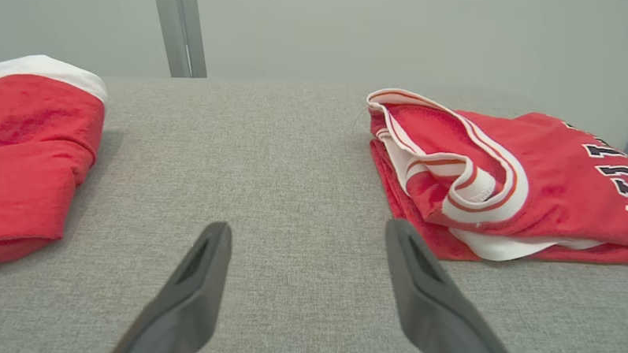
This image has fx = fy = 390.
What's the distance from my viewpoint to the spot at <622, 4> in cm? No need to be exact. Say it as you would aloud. seventy-two centimetres
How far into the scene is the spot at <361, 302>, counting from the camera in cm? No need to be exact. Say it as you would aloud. twenty-one centimetres
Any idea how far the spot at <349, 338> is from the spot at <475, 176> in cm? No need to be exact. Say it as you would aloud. eleven centimetres
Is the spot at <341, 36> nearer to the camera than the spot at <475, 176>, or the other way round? the spot at <475, 176>
